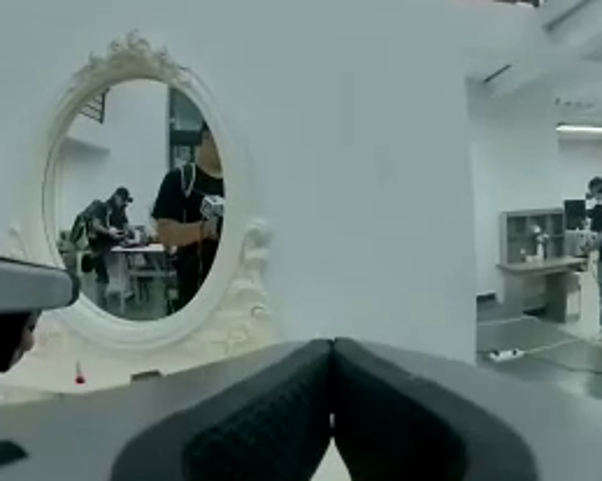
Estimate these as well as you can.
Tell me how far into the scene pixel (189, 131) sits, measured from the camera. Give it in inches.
~30.5 inches

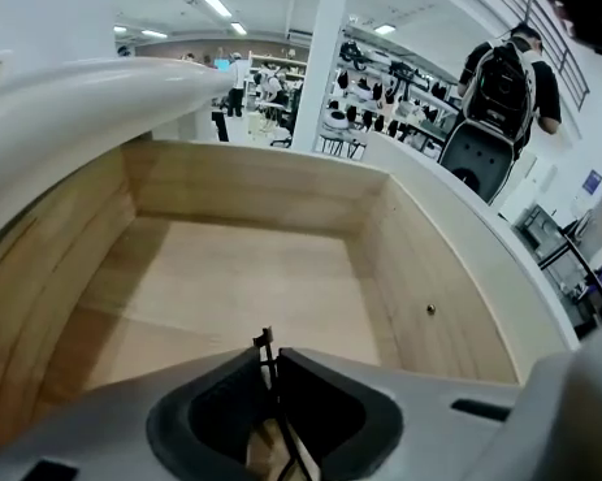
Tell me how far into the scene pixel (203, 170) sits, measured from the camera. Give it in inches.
~6.7 inches

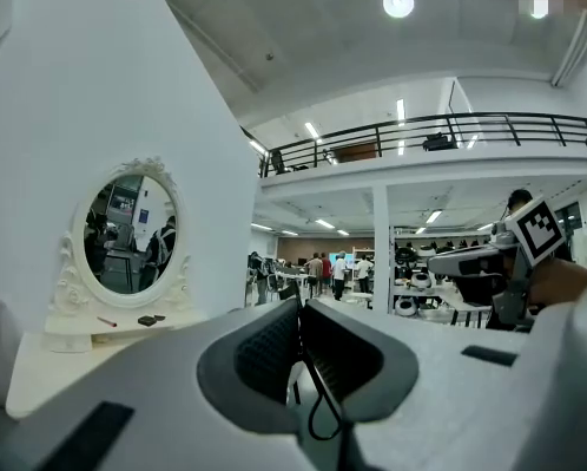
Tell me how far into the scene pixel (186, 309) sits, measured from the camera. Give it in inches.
~35.4 inches

